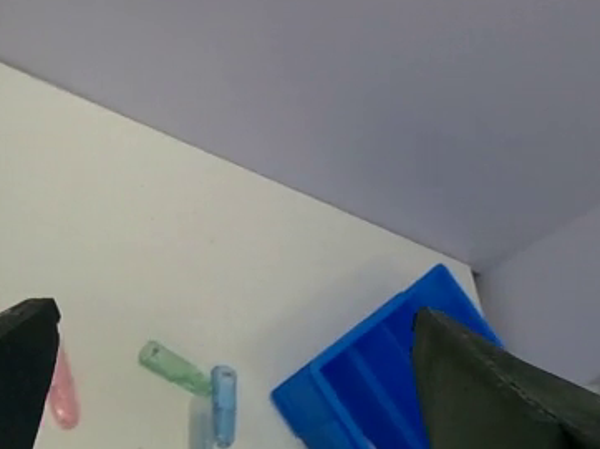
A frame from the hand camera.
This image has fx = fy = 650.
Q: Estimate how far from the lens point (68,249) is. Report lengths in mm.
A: The depth of point (68,249) is 655mm.
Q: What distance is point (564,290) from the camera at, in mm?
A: In this image, the depth of point (564,290) is roughly 1037mm.
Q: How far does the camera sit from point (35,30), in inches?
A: From the viewpoint of this photo, point (35,30) is 28.1in away.
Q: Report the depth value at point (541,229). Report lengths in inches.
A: Point (541,229) sits 42.7in from the camera.
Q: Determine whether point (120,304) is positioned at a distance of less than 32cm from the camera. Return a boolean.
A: False
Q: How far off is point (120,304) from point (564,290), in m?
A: Measured in 3D, the distance from point (564,290) to point (120,304) is 0.707m.
